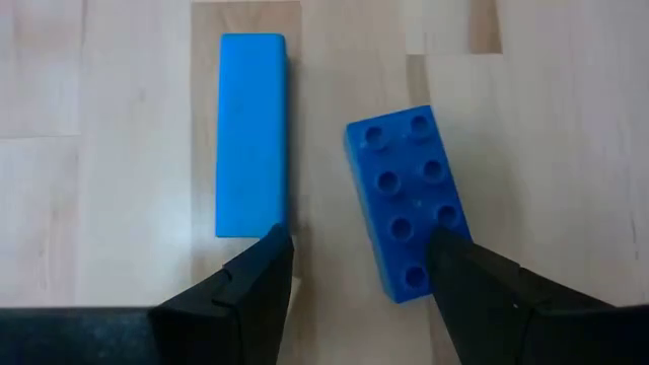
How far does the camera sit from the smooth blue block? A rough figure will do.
12 centimeters from the camera.
